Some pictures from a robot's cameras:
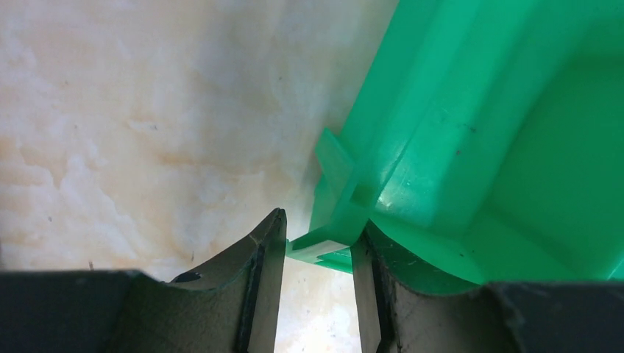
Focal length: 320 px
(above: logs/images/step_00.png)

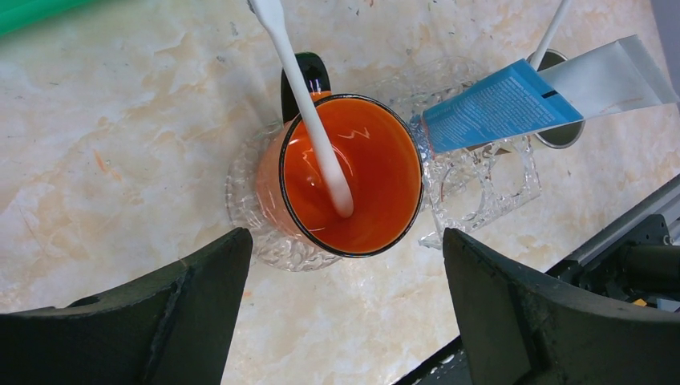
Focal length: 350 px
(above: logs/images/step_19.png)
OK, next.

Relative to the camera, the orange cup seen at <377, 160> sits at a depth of 22.9 centimeters.
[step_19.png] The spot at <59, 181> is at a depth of 20.6 centimeters.
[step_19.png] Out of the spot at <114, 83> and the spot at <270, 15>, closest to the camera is the spot at <270, 15>.
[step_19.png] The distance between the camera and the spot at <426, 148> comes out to 22.0 centimeters.
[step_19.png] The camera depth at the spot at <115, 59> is 22.1 centimeters.
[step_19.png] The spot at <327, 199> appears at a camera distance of 24.4 centimeters.
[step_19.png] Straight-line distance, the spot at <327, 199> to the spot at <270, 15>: 13.7 centimeters.
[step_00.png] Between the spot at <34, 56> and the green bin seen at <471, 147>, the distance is 22.3 centimeters.
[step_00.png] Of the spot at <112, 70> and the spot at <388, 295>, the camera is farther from the spot at <112, 70>.
